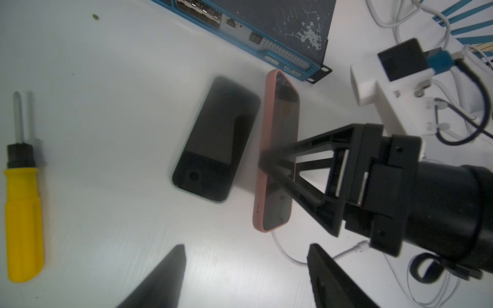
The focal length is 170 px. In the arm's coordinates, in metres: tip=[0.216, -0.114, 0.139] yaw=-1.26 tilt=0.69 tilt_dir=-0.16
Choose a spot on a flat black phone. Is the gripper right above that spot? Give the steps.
Flat black phone: at (216, 141)
Spot straight below the gripper: (209, 210)
Offset right in the image ≈ 0.005 m
Offset up in the image ≈ 0.079 m
Image right, in the arm's axes = (cos(yaw), sin(yaw)) = (cos(-1.26), sin(-1.26)) = (0.306, -0.952)
Image up, in the arm's axes = (-sin(yaw), cos(yaw)) = (0.952, 0.306)
Move = offset right × image right + offset up × image up = 0.005 × (0.306, -0.952) + 0.079 × (0.952, 0.306) = (0.077, 0.019) m
Goal = tip + move = (0.216, -0.114) + (0.077, 0.019) = (0.293, -0.095) m
Distance to move = √(0.077² + 0.019²) = 0.079 m
Lined up (within 0.02 m)? 0.079 ≥ 0.02, so no
